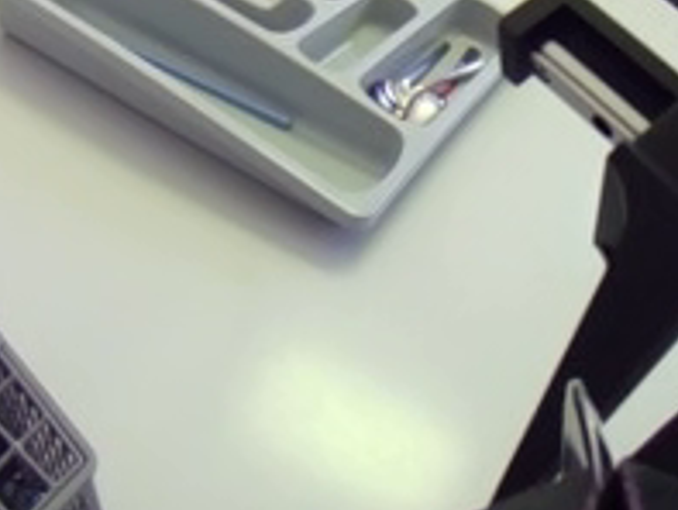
Between the spot at (125,122) and the spot at (590,67), the one more in the foreground is the spot at (590,67).
Depth comparison of the spot at (104,8) and the spot at (235,387): the farther is the spot at (104,8).
Measured in 3D, the distance from the spot at (125,398) to the spot at (235,387) is 6 cm.
Of the two, the spot at (232,225) and the spot at (125,398), the farther is the spot at (232,225).
The camera sees the spot at (77,129) at a depth of 49 cm.
